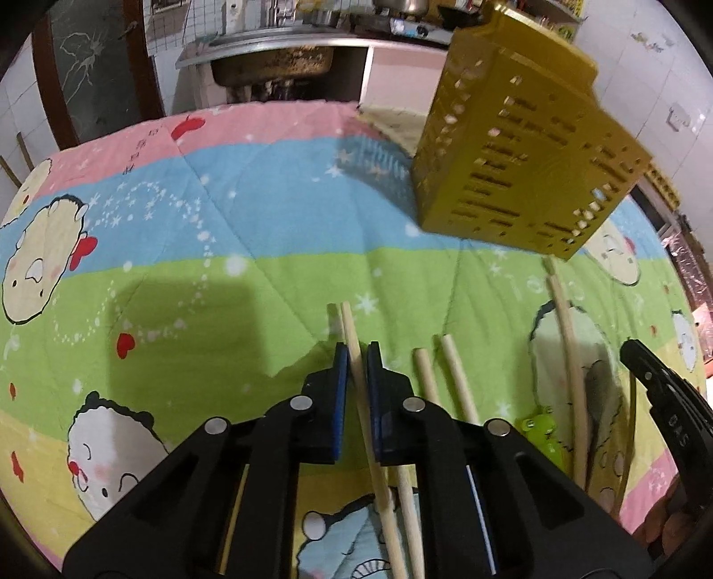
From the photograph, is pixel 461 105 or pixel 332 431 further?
pixel 461 105

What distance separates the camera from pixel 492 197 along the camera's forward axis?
0.494ft

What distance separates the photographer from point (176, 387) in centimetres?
10.6

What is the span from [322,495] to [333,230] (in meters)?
0.143

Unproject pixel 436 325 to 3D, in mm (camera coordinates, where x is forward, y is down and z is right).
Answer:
(142, 22, 43)

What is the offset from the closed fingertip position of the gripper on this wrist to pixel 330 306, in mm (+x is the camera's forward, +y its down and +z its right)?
(10, -23, -13)

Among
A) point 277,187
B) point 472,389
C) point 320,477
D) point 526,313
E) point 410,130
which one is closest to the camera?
point 320,477

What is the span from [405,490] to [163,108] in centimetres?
156.6

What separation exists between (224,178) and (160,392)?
0.490 ft

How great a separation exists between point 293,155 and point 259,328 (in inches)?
5.44

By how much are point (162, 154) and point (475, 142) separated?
254 mm

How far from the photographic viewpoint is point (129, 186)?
0.540 ft

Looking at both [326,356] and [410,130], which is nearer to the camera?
[326,356]

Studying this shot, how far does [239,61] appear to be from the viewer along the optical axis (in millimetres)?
593

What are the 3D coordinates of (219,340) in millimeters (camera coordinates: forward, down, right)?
(122, 28, -67)

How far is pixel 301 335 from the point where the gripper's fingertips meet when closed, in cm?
2.8

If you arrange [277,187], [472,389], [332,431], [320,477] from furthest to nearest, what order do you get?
[277,187]
[472,389]
[320,477]
[332,431]

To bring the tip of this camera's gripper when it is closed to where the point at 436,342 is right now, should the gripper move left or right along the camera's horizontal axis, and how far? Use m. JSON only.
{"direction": "right", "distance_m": 0.042}

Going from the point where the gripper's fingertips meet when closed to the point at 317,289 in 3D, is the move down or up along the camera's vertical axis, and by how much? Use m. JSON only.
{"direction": "up", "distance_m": 0.032}

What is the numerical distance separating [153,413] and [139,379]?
2.0 centimetres

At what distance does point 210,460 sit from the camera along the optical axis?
0.048 m

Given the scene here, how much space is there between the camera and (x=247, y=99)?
1.039m

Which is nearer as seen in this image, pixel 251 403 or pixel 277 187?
pixel 251 403

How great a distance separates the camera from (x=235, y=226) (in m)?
0.156

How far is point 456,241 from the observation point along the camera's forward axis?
180mm

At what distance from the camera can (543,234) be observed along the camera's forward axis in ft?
0.567

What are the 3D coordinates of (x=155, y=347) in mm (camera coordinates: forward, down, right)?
(113, 33, -105)
